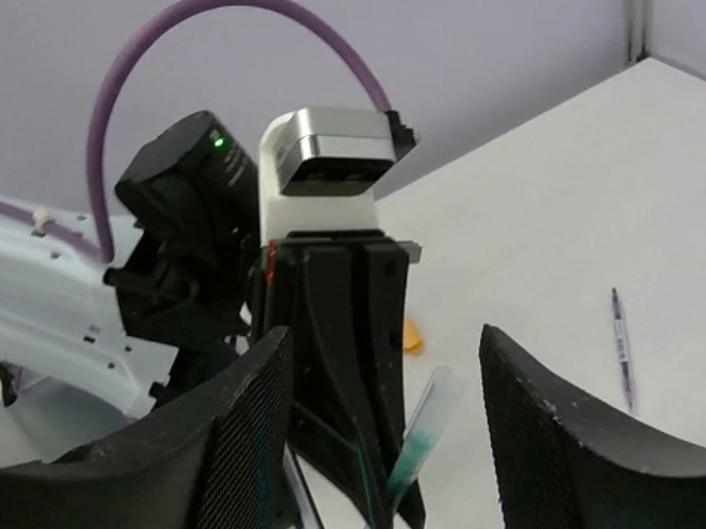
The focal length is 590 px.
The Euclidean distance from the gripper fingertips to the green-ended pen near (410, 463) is 94 mm.
